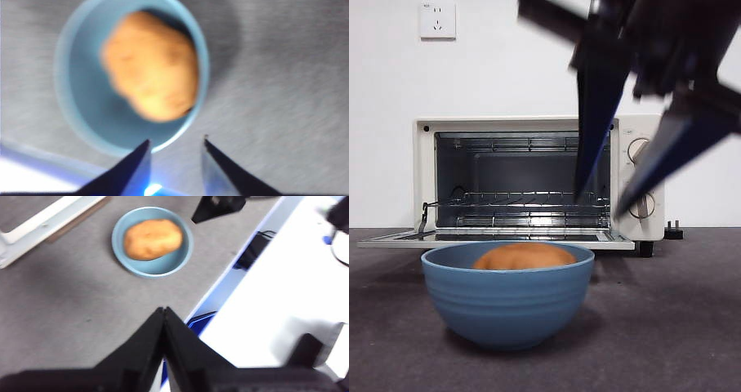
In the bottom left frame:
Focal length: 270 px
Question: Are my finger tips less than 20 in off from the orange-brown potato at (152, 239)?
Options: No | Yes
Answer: Yes

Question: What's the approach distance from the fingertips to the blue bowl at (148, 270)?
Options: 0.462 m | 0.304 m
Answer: 0.304 m

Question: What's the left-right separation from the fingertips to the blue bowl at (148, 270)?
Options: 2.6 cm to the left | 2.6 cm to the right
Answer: 2.6 cm to the left

